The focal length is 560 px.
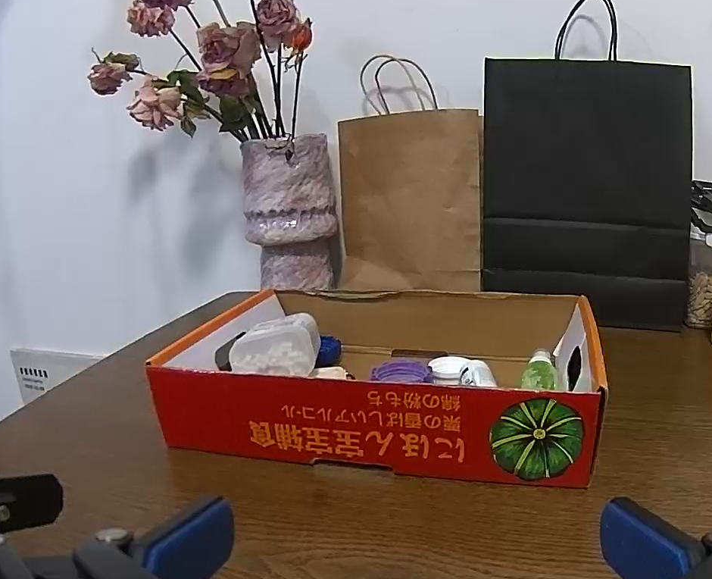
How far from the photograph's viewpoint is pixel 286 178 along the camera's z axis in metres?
0.759

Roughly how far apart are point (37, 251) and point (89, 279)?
0.635 feet

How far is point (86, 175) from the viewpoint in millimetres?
1055

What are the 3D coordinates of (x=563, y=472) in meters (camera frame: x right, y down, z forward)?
(0.133, 0.116, 0.331)

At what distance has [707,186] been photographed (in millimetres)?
619

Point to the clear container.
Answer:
(276, 345)

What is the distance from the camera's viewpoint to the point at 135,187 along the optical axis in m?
1.016

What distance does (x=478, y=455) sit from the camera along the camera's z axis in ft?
1.136

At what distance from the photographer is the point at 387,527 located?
1.038ft

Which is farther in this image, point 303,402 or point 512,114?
point 512,114

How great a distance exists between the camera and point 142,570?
74 millimetres

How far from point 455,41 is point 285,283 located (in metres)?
0.426

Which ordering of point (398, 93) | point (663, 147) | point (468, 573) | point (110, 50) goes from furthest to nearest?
point (110, 50) → point (398, 93) → point (663, 147) → point (468, 573)

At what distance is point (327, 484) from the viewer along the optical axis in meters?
0.365

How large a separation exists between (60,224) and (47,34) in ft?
1.416

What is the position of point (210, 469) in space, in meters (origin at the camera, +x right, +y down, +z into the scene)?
(-0.111, 0.131, 0.396)

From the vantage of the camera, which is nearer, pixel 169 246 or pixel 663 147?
pixel 663 147

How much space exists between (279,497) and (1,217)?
48.13 inches
